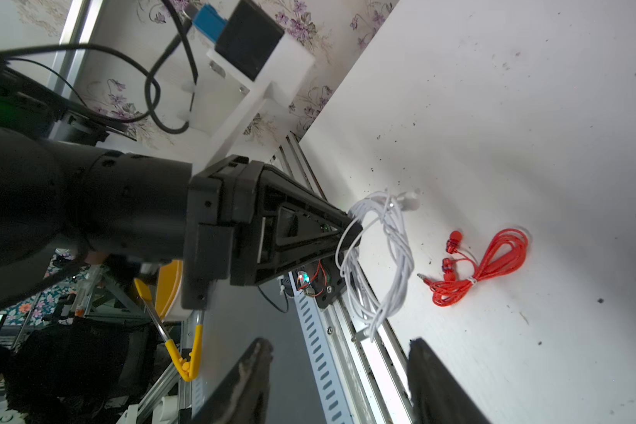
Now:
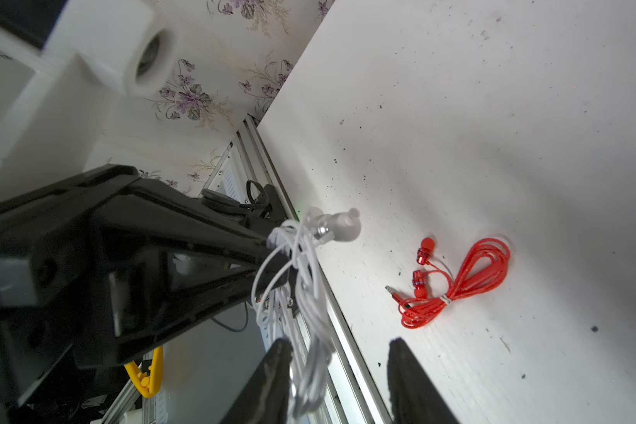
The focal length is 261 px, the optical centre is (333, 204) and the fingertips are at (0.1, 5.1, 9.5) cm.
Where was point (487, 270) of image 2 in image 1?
[508, 255]
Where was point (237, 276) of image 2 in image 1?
[325, 237]
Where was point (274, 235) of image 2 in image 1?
[355, 207]
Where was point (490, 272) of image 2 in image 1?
[511, 256]
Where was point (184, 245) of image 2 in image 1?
[303, 206]
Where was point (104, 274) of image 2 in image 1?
[261, 217]
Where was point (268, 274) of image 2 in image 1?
[350, 237]
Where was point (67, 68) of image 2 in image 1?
[265, 90]
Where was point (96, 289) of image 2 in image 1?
[255, 227]
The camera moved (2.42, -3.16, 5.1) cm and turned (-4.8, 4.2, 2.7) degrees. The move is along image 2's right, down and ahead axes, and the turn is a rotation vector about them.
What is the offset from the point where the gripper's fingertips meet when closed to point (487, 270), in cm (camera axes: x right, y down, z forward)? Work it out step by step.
In image 1: (508, 255)
Lens distortion: small
Corrected for the turn = (508, 255) rotated by (4.8, -4.2, -2.7) degrees = (481, 224)
Parallax in y = 224 - 270 = -46 px
Pixels from centre = 224 - 204 = 20 px
Depth = (focal length * move down - pixels from centre * move ahead) / parallax = (261 * (-3.16) - 20 * 5.1) / (-46) = (-824.76 - 102) / (-46) = -926.76 / (-46) = 20.1 cm
Right of the camera ~ 11.9 cm
Down from the camera ~ 4.8 cm
From the fingertips = (right, down, depth) - fingertips = (11.9, 4.8, 20.1) - (0.1, 5.1, 9.5) = (11.8, -0.3, 10.6) cm
Would closing now pinch that exact spot? no
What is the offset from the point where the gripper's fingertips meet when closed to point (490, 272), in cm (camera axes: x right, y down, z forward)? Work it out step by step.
In image 1: (511, 256)
Lens distortion: small
Corrected for the turn = (511, 256) rotated by (4.8, -4.2, -2.7) degrees = (484, 224)
Parallax in y = 224 - 272 = -48 px
Pixels from centre = 224 - 204 = 20 px
Depth = (focal length * move down - pixels from centre * move ahead) / parallax = (261 * (-3.16) - 20 * 5.1) / (-48) = (-824.76 - 102) / (-48) = -926.76 / (-48) = 19.3 cm
Right of the camera ~ 11.7 cm
Down from the camera ~ 4.7 cm
From the fingertips = (right, down, depth) - fingertips = (11.7, 4.7, 19.3) - (0.1, 5.1, 9.5) = (11.6, -0.4, 9.8) cm
Would closing now pinch that exact spot? no
